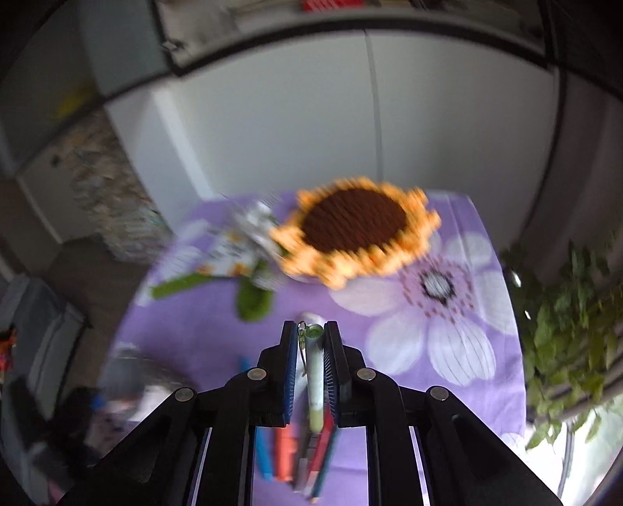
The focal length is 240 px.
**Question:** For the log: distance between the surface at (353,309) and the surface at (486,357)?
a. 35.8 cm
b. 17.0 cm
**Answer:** b. 17.0 cm

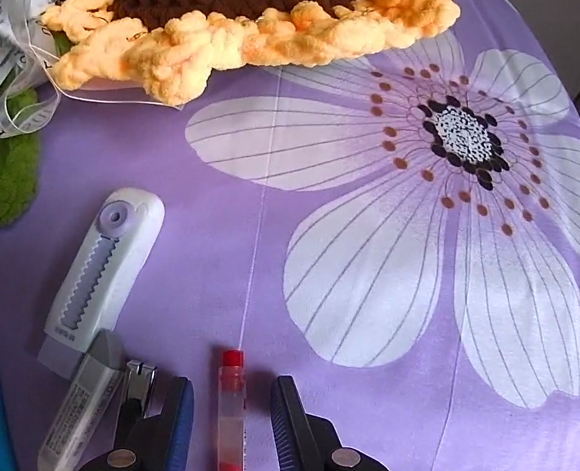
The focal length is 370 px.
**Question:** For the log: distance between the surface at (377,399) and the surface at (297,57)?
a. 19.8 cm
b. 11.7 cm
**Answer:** b. 11.7 cm

